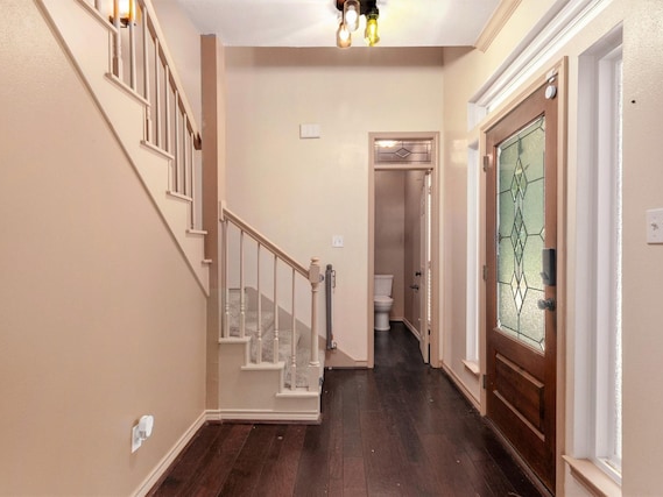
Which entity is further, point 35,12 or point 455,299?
point 455,299

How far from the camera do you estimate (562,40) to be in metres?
1.55

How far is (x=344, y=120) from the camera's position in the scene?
10.2 ft

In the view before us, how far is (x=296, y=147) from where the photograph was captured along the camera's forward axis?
3.09 metres

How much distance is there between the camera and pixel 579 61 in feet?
4.55

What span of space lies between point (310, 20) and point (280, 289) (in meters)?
2.06

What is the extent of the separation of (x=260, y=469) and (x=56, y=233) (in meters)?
1.44

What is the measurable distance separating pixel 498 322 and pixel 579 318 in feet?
2.34

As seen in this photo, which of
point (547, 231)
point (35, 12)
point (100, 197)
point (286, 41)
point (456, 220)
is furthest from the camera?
point (456, 220)

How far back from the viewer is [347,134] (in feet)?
10.2

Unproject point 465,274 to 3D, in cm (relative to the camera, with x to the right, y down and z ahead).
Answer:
(103, 20, 263)

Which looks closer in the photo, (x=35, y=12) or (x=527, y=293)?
(x=35, y=12)

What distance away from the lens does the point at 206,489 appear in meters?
1.56

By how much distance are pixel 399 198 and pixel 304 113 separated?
2424mm

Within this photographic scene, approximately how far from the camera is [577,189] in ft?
4.62

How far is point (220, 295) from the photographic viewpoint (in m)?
2.19

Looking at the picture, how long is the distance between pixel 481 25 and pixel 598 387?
206cm

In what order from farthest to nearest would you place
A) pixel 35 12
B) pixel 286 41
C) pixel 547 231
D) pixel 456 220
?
1. pixel 456 220
2. pixel 286 41
3. pixel 547 231
4. pixel 35 12

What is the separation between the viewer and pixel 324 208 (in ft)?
10.2

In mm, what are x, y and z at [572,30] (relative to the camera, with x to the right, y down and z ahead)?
(1040, -940, 1477)

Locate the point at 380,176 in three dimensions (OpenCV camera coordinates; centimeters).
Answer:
(74, -109, 512)

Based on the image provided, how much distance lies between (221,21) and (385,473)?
2.69 m

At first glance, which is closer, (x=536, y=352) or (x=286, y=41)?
(x=536, y=352)
